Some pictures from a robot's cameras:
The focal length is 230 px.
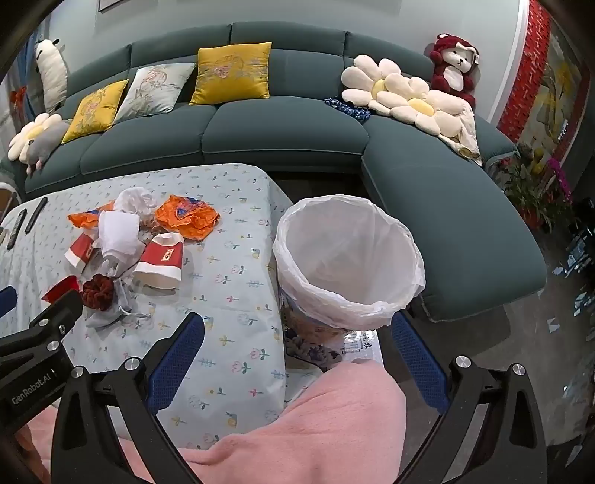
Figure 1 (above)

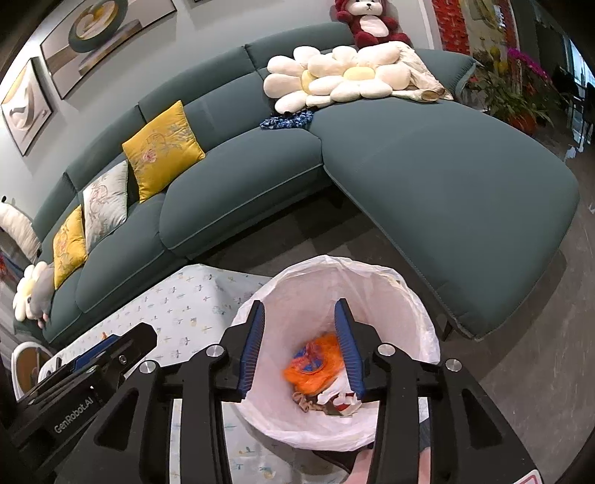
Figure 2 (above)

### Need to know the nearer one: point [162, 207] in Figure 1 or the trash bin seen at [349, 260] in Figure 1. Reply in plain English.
That would be point [162, 207] in Figure 1.

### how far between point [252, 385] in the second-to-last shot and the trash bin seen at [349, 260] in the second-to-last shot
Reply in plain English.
Looks like 0.376 meters.

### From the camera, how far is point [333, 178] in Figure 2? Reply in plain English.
Somewhere near 0.731 meters.

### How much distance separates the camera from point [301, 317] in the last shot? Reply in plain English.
It's 0.394 meters away.

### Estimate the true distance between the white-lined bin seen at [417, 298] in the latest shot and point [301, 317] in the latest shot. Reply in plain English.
Around 0.209 meters.

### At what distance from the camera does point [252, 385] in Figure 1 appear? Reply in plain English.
I'd estimate 0.248 meters.

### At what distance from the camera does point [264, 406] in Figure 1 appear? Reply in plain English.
Close to 0.234 meters.

